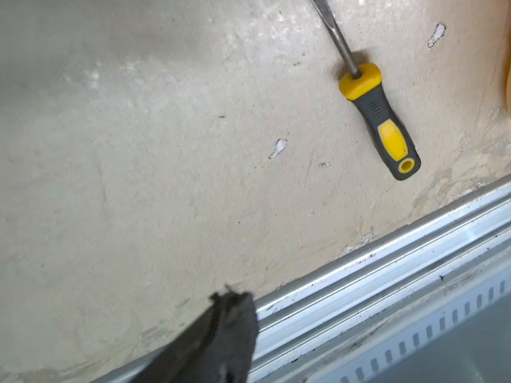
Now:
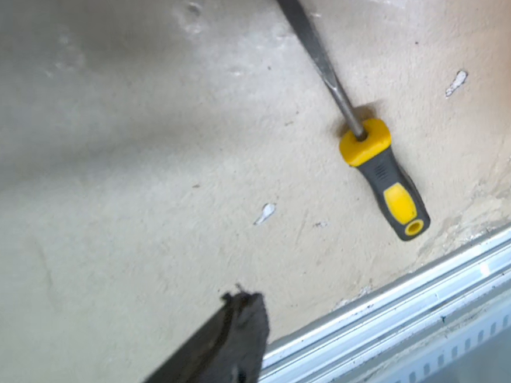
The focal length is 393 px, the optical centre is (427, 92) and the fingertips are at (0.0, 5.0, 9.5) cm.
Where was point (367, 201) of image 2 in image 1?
[365, 144]
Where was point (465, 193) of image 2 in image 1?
[452, 145]
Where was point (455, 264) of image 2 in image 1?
[449, 220]
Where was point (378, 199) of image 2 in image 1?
[374, 138]
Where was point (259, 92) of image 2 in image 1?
[273, 33]
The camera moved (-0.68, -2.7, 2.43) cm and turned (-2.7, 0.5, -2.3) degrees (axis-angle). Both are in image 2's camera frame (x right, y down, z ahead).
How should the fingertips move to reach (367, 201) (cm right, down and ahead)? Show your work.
Same point in image 1: (365, 144)
Lens distortion: small
With the camera's turn undone = (365, 144) rotated by (2.7, -0.5, 2.3) degrees = (360, 123)
Shift in y = 123 - 201 = -78 px
Pixels from centre = 123 - 92 = 31 px
Depth = (focal length * move down - pixels from centre * move ahead) / shift = (393 * (-2.7) - 31 * 2.43) / (-78) = (-1061.1 - 75.33) / (-78) = -1136.43 / (-78) = 14.6 cm
Right of the camera ~ -2.2 cm
Down from the camera ~ 3.8 cm
Offset = (right, down, depth) - fingertips = (-2.2, 3.8, 14.6) - (0.0, 5.0, 9.5) = (-2.2, -1.2, 5.1) cm
Is that point where the fingertips would close? no
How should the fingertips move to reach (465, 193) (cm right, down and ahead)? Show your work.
Same point in image 1: (452, 145)
Lens distortion: small
With the camera's turn undone = (452, 145) rotated by (2.7, -0.5, 2.3) degrees = (447, 127)
Shift in y = 127 - 193 = -66 px
Pixels from centre = 127 - 92 = 35 px
Depth = (focal length * move down - pixels from centre * move ahead) / shift = (393 * (-2.7) - 35 * 2.43) / (-66) = (-1061.1 - 85.05) / (-66) = -1146.15 / (-66) = 17.4 cm
Right of the camera ~ 1.7 cm
Down from the camera ~ 4.2 cm
Offset = (right, down, depth) - fingertips = (1.7, 4.2, 17.4) - (0.0, 5.0, 9.5) = (1.7, -0.8, 7.9) cm
Is that point where the fingertips would close? no
